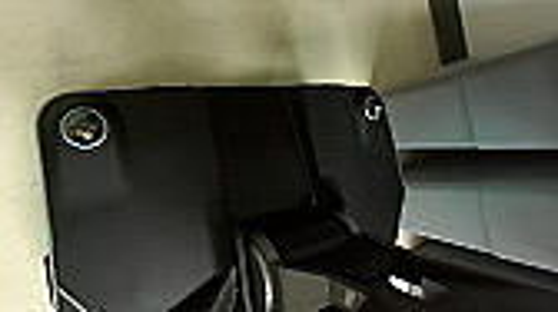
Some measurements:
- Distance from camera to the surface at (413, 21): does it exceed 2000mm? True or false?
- False.
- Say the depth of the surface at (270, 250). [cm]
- Approximately 42cm.
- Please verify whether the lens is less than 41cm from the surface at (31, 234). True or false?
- False.
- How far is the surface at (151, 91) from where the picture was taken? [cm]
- Approximately 45cm.
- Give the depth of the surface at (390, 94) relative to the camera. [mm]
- Approximately 1014mm.
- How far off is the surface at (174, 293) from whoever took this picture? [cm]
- Approximately 43cm.
